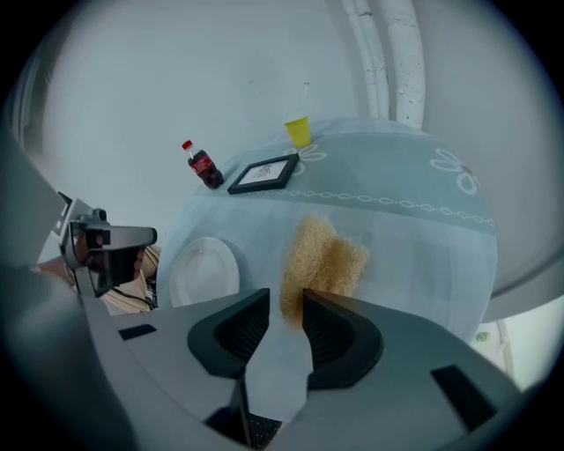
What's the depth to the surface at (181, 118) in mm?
522
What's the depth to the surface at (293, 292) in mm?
101
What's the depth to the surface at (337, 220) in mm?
157
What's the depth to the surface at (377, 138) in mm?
239
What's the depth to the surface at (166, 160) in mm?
631
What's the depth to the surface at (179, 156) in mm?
637
